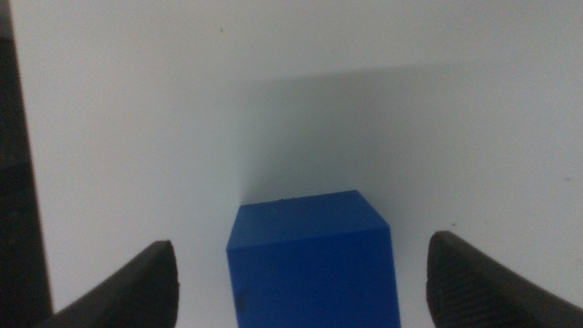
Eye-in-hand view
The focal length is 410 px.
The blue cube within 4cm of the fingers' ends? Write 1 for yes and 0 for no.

1

